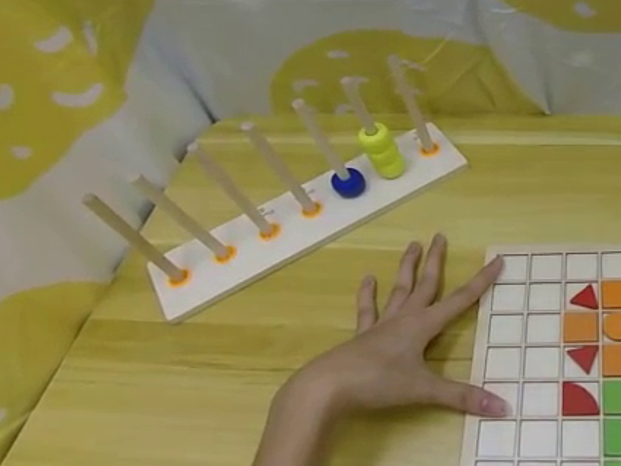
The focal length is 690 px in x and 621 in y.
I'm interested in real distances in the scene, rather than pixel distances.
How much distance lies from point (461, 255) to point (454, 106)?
0.188 metres

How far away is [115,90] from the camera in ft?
2.316

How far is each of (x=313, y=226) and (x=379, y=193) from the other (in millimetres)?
65

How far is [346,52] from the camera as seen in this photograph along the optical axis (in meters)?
0.647

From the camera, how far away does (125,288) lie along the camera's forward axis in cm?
71.0

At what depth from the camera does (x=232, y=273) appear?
0.664 m

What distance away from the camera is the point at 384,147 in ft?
2.058

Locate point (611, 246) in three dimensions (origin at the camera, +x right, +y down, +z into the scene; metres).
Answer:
(0.239, 0.019, 0.537)

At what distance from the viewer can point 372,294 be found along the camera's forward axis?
0.598 metres

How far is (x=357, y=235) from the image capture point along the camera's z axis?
0.642 m

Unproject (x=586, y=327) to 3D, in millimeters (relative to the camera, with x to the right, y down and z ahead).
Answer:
(202, 85, 508)

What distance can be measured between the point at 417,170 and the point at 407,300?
0.475 ft

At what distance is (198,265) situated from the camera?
2.215ft

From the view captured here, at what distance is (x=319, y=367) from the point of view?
48.9cm

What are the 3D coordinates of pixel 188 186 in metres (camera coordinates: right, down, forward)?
(-0.114, -0.053, 0.767)
